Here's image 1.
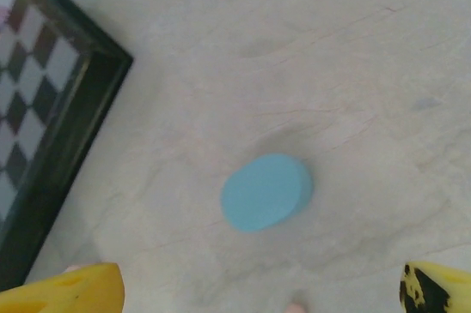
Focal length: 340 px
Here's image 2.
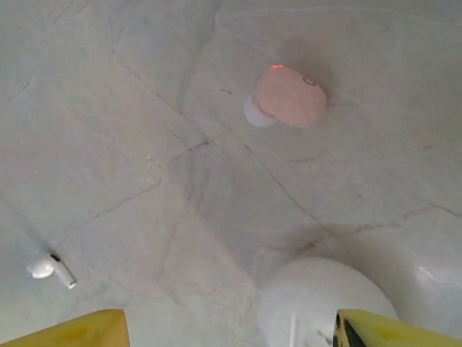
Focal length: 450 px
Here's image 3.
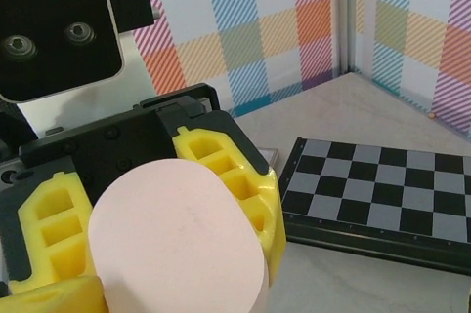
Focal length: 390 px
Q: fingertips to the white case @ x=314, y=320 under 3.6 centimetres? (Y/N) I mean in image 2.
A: N
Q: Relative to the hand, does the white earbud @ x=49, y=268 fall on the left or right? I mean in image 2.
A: Left
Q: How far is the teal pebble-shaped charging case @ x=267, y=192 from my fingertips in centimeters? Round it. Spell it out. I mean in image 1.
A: Eleven centimetres
